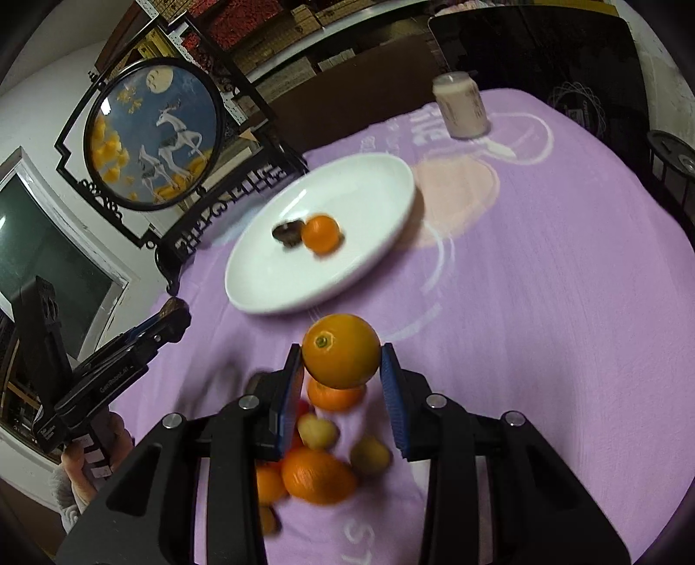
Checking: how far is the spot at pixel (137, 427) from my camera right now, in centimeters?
29.0 cm
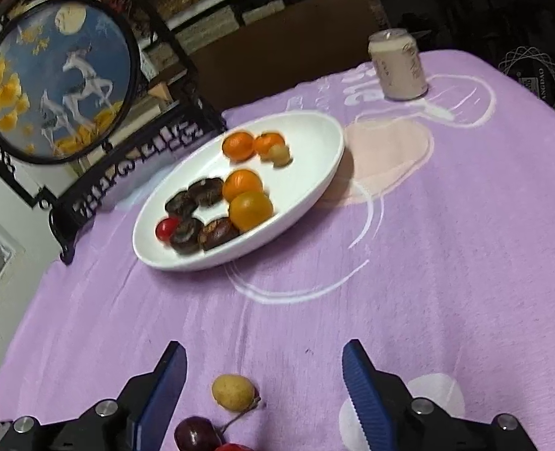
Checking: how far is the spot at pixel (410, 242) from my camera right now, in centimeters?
20.5 cm
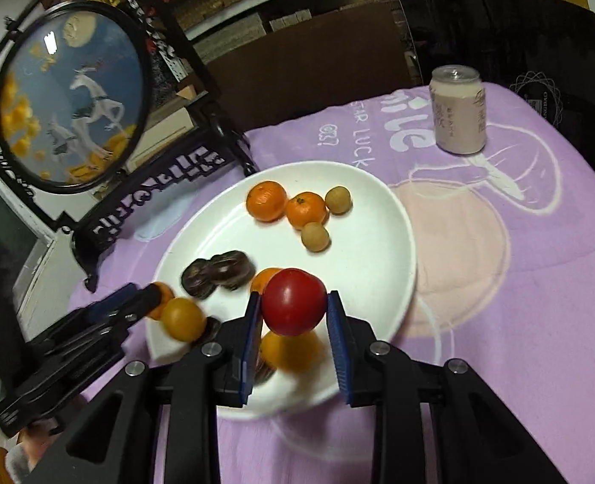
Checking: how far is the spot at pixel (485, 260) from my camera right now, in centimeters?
16.6 cm
